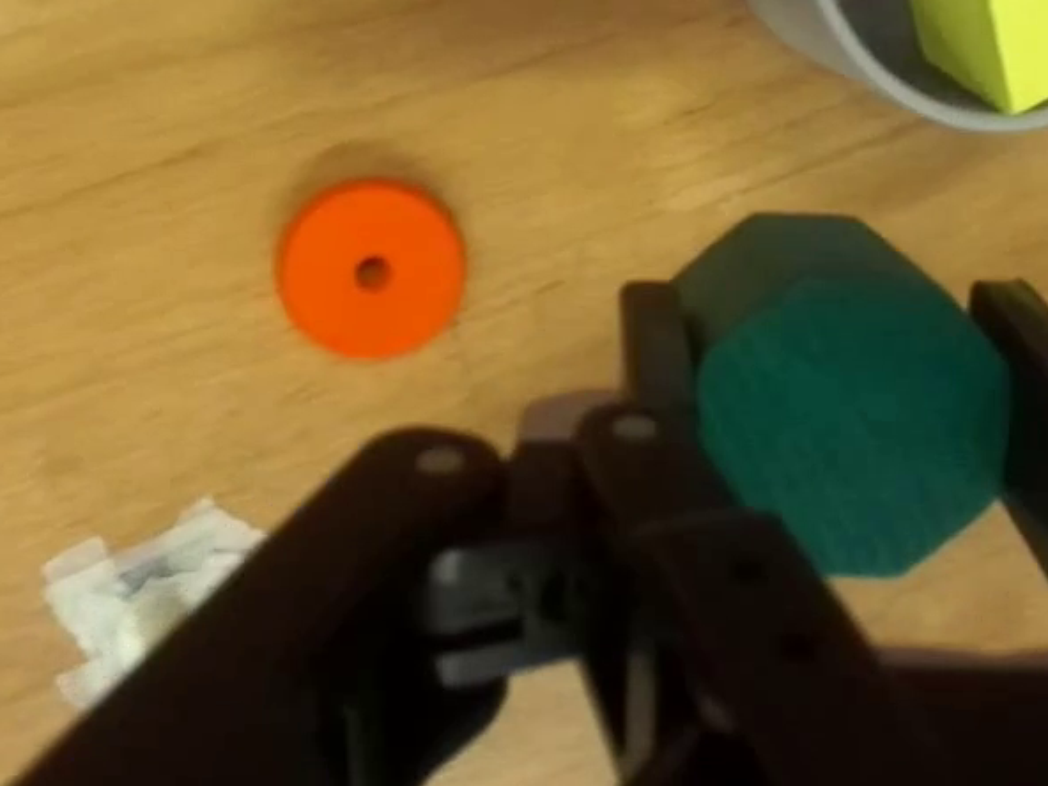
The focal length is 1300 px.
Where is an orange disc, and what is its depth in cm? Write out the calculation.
Pixel: (376, 250)
Edges: (277, 269), (464, 269)
Apparent size = 464 - 277 = 187 px
Actual size ≈ 3.7 cm
Depth = focal length · actual size / apparent size = 1300 · 3.7 / 187 = 25.7 cm
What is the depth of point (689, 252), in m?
0.286
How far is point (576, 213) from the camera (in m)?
0.277
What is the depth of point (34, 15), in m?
0.239
